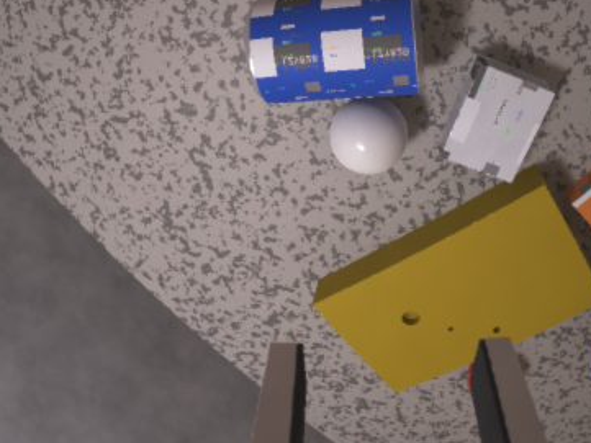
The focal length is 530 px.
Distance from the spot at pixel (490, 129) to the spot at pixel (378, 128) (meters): 0.081
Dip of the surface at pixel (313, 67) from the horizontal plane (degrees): 10
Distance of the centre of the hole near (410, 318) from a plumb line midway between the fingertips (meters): 0.220
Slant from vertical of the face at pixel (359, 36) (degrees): 73
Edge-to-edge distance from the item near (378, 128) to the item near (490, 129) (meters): 0.025
